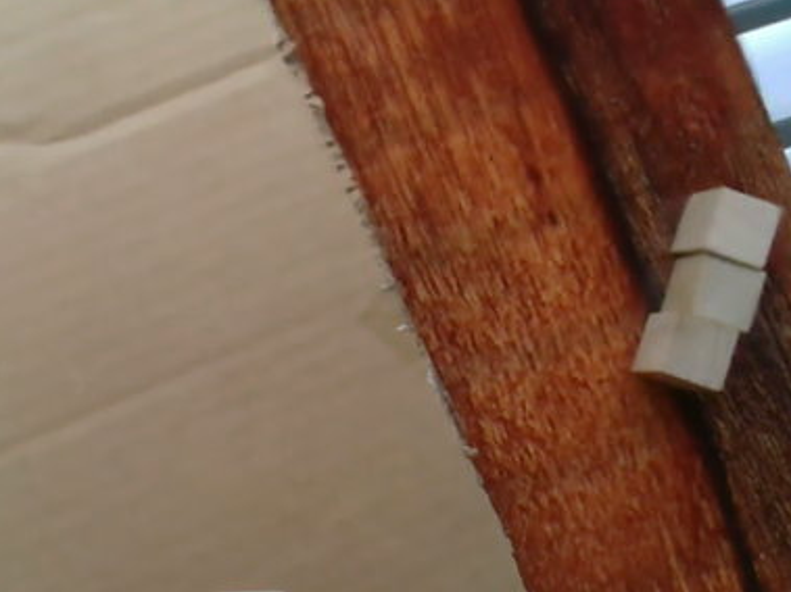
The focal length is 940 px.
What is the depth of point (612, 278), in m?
0.30
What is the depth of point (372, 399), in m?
0.29
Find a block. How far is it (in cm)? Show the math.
Location: (729, 222)
Edge pixels: (721, 255), (733, 190)
Apparent size = √((733 − 721)² + (255 − 190)²) = 66 px
Actual size ≈ 2.0 cm
Depth = focal length × actual size ÷ apparent size = 940 × 2.0 ÷ 66 = 28.5 cm
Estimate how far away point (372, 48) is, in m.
0.29
